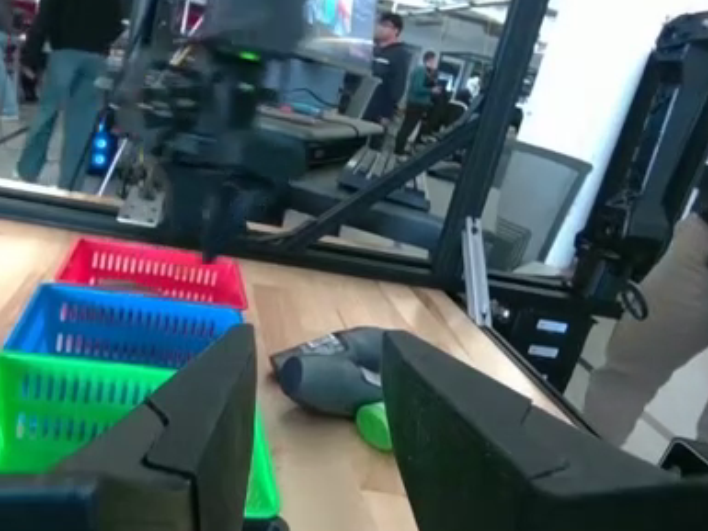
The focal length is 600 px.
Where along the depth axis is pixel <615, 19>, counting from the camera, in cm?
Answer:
298.0 centimetres
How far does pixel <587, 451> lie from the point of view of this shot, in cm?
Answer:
6.8 centimetres
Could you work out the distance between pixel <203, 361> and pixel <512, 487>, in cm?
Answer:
4.6 centimetres
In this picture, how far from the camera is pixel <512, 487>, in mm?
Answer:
65 millimetres
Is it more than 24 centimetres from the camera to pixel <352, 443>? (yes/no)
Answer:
yes
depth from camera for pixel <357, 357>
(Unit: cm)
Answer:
49.2 centimetres
